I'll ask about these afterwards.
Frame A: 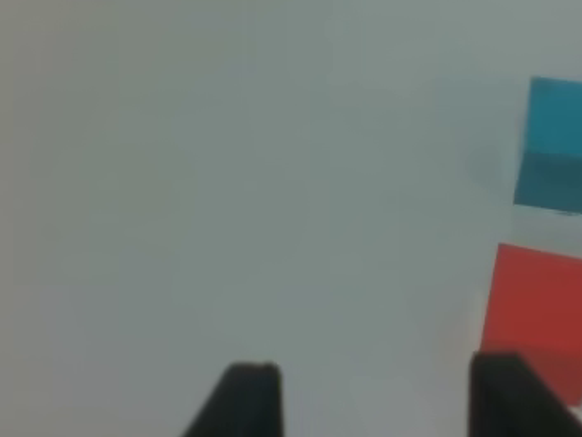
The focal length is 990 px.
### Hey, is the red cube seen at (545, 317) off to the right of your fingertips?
Yes.

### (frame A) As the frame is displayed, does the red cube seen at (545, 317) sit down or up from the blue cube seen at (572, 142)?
Down.

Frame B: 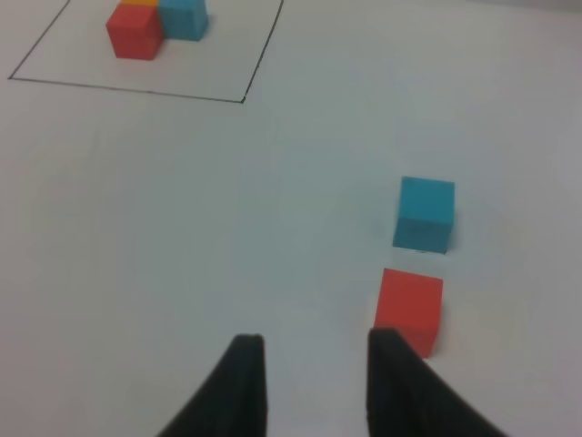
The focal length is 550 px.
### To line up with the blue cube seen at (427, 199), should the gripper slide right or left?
Right.

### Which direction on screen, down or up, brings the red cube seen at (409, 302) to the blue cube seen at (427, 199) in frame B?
Up.

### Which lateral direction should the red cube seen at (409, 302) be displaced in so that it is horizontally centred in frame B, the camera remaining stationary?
Left.

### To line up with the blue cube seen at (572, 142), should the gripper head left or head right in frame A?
Right.

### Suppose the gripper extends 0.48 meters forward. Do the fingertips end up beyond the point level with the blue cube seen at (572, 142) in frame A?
Yes.

